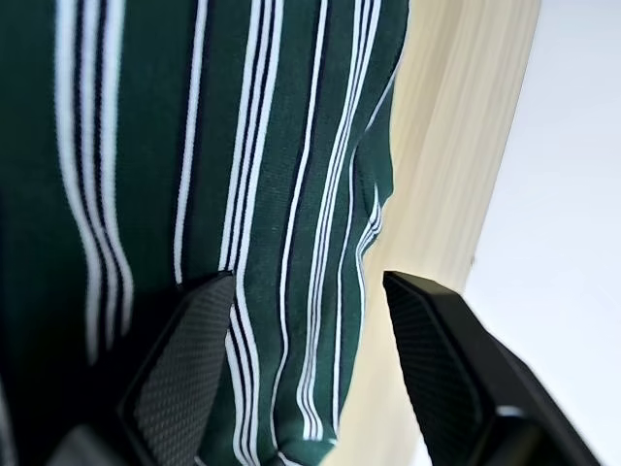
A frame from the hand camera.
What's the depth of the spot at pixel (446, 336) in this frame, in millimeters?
62 millimeters

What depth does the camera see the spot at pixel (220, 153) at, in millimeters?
85 millimeters

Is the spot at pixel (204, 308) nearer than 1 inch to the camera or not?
no

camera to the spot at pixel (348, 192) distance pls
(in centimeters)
14.6 centimeters

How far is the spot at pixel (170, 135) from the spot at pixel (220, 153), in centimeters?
1.5 centimeters

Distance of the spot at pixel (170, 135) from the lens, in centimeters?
7.2 centimeters

